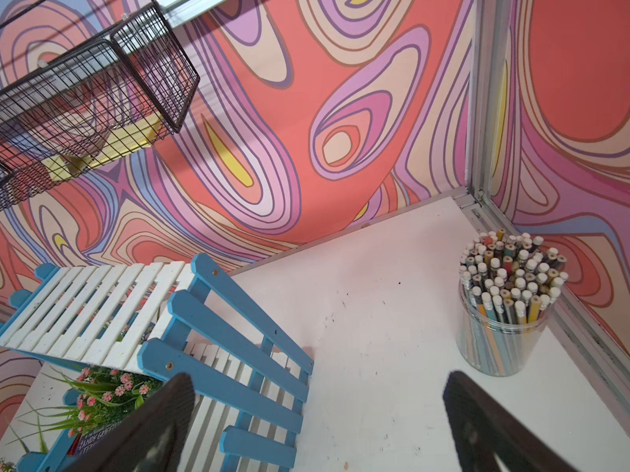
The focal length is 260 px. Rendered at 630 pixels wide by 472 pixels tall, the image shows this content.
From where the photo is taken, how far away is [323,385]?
1.389 feet

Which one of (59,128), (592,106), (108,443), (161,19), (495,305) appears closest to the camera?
(108,443)

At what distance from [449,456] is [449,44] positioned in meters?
0.553

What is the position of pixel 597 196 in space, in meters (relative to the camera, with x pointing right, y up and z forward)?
(0.332, 0.043, 0.302)

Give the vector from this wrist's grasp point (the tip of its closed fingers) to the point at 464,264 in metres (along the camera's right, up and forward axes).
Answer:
(0.151, 0.023, 0.174)

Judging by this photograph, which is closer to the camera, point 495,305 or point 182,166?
point 495,305

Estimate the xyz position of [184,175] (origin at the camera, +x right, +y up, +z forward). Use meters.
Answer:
(-0.262, 0.114, 0.537)

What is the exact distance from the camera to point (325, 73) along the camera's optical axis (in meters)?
0.437

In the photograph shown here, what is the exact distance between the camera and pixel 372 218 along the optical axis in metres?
0.629

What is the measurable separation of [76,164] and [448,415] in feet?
1.359

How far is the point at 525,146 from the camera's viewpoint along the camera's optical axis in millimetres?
406

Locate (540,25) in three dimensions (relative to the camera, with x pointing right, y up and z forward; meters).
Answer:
(0.267, 0.232, 0.305)

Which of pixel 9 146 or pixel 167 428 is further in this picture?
pixel 9 146

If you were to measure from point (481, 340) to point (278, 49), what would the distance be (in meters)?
0.471

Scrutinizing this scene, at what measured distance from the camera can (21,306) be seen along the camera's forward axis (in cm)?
34.7

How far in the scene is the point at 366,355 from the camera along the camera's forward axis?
0.428 m

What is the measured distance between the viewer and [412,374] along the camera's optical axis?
38.6cm

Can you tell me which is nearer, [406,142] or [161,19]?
[161,19]

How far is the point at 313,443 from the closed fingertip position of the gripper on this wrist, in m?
0.365

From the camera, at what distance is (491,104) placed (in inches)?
17.75

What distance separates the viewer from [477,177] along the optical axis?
0.550 meters

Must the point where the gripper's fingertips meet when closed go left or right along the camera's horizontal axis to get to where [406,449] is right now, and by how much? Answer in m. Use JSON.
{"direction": "right", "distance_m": 0.116}

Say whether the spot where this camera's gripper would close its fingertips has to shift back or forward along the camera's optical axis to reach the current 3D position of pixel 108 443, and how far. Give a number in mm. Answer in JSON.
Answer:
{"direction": "back", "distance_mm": 30}

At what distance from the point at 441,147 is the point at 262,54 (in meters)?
0.373

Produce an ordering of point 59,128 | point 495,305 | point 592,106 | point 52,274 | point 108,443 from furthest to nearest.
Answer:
point 59,128
point 52,274
point 592,106
point 495,305
point 108,443

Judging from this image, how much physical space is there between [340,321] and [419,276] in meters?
0.166

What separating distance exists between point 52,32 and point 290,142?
357mm
